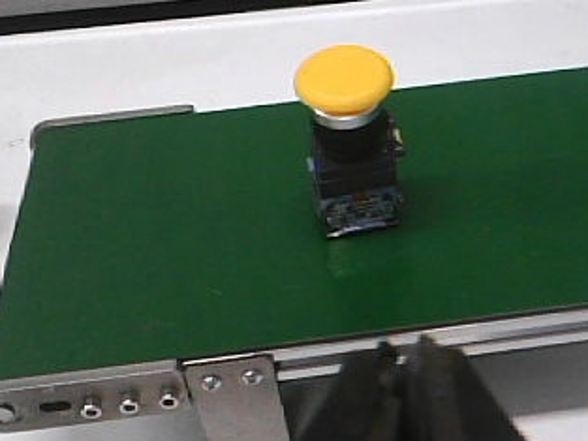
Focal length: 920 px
Question: between pixel column 188, row 152 and pixel column 489, row 282 which is further from camera
Answer: pixel column 188, row 152

Question: What's the depth to pixel column 232, row 363?
Answer: 0.355 m

Question: If I'm looking through this camera, how far away is pixel column 164, row 122?
Answer: 0.457 m

